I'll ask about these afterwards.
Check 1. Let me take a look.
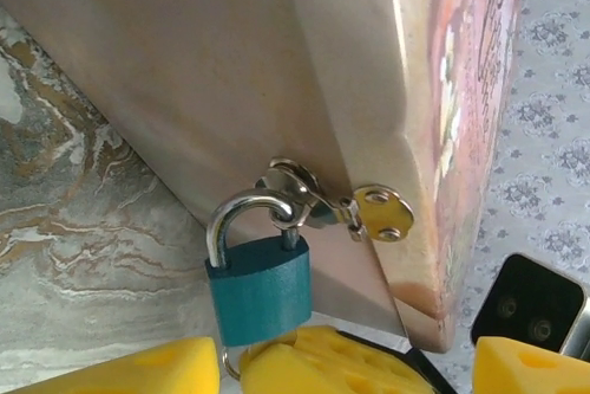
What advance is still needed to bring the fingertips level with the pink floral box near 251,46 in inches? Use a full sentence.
The axial distance from the jaws to the pink floral box near 251,46 is 0.7 inches.
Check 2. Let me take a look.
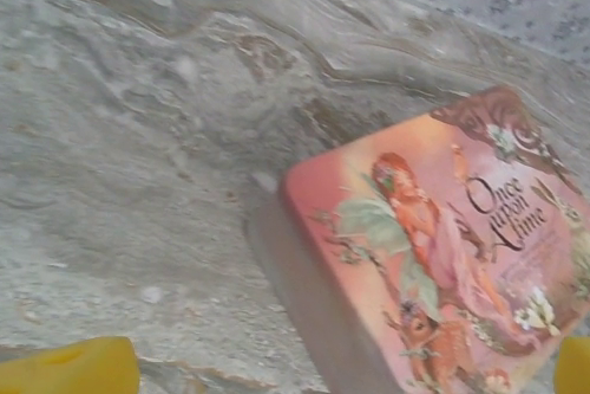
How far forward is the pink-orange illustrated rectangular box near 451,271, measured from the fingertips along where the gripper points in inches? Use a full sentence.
The remaining forward travel before the fingers are even with the pink-orange illustrated rectangular box near 451,271 is 6.5 inches.
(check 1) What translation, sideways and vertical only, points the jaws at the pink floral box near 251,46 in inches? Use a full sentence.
Getting the TCP in line with the pink floral box near 251,46 takes 0.7 inches to the left and 2.3 inches up.
